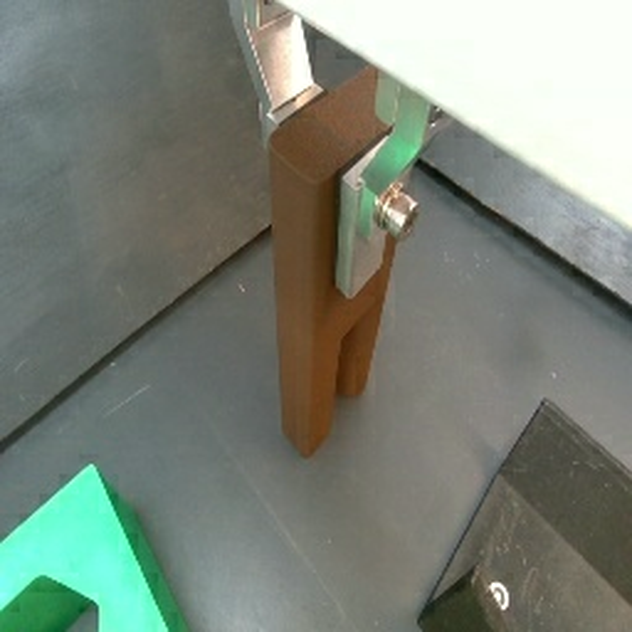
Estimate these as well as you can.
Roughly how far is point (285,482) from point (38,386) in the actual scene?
About 15 centimetres
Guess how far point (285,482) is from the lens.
About 22 centimetres
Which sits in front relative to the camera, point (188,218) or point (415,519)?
Point (415,519)
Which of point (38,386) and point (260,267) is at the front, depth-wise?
Point (38,386)
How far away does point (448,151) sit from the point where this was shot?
About 34 centimetres
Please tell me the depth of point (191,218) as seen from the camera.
About 27 centimetres
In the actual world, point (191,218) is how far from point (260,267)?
About 6 centimetres
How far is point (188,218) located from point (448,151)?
About 22 centimetres
